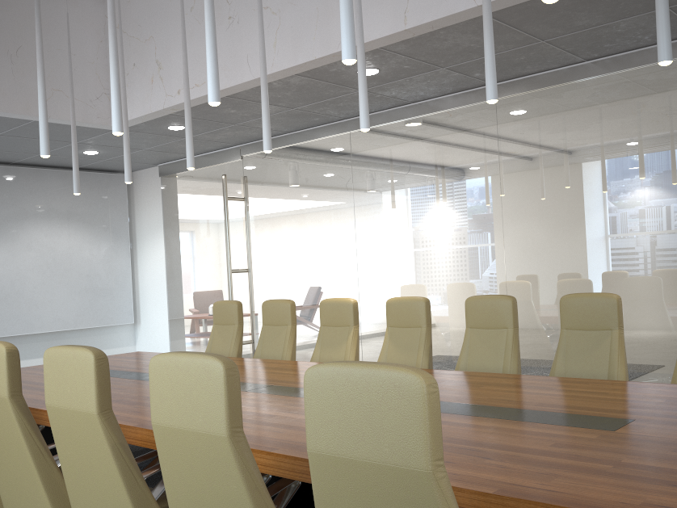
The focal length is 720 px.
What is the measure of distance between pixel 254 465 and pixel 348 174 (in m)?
6.69

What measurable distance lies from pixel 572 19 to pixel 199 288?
22.9ft

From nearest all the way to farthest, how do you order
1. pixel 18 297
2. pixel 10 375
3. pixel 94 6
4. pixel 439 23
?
pixel 10 375
pixel 439 23
pixel 94 6
pixel 18 297

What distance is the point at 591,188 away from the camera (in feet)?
22.4

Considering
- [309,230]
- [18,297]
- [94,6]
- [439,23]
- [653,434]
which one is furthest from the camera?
[18,297]

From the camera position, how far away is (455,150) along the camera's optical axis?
25.6 ft

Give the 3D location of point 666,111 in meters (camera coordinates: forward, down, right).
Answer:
(6.36, -1.26, 2.90)

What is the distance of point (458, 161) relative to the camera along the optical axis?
25.5ft

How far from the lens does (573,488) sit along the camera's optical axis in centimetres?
237

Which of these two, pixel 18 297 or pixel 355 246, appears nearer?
pixel 355 246

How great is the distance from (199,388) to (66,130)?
7.02 meters

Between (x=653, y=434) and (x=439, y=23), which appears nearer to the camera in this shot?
(x=653, y=434)

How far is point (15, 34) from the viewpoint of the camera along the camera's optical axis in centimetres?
760

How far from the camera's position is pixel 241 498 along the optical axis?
2.34 m

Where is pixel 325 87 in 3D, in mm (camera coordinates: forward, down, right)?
(7222, -1670, -134)

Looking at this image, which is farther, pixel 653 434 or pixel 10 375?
pixel 10 375

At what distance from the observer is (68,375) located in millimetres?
2965

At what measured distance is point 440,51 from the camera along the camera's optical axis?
20.4 ft

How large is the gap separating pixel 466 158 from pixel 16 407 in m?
5.50

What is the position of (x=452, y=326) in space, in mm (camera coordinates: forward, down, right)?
(7877, 801, 1249)

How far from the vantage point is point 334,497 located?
2.03 meters

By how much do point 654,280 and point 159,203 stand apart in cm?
773

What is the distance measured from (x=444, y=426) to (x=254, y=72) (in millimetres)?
4371
